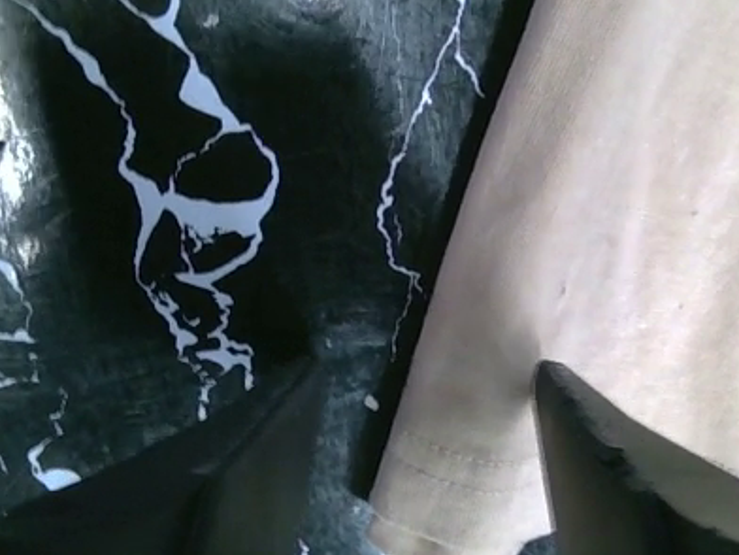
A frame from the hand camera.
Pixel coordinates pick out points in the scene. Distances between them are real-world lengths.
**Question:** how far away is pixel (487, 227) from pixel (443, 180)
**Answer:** About 1.3 centimetres.

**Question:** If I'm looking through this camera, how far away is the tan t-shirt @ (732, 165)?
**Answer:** It's about 15.5 centimetres away.

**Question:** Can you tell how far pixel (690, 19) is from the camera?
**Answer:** 13.8 centimetres or so.

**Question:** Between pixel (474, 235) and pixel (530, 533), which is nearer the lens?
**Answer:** It's pixel (474, 235).

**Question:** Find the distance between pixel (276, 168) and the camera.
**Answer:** That's 13.4 centimetres.

